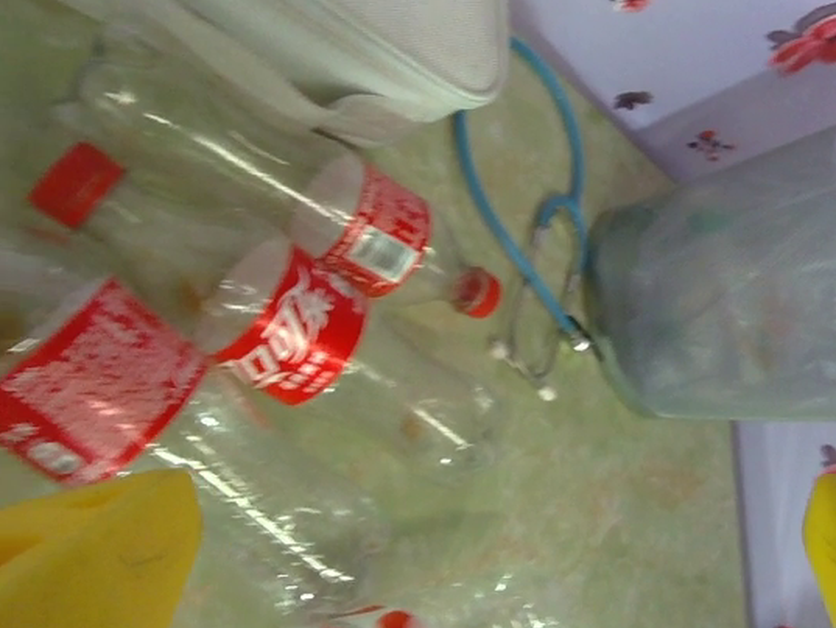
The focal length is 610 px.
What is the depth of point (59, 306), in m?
0.194
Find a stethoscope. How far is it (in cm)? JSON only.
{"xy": [564, 204], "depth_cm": 53.7}
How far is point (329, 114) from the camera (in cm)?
29.1
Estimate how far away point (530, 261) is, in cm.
49.1
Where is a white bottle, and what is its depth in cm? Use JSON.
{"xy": [176, 127], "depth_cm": 24.3}
